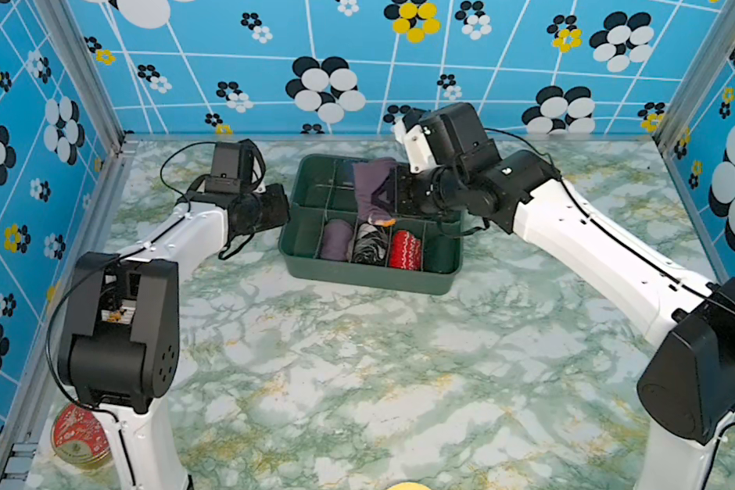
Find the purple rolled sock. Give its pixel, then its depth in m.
(338, 235), 0.996 m
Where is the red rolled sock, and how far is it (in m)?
(405, 249), 0.981 m
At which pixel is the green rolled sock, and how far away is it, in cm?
(442, 252), 97.9 cm
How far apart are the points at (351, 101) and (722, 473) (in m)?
0.876
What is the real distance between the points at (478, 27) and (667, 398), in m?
0.748
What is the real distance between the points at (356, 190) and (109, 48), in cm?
59.7
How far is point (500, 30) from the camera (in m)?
1.080
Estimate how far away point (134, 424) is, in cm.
54.8
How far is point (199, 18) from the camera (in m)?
1.048
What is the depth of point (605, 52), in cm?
110.4
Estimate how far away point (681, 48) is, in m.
1.094
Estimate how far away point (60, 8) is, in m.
0.998
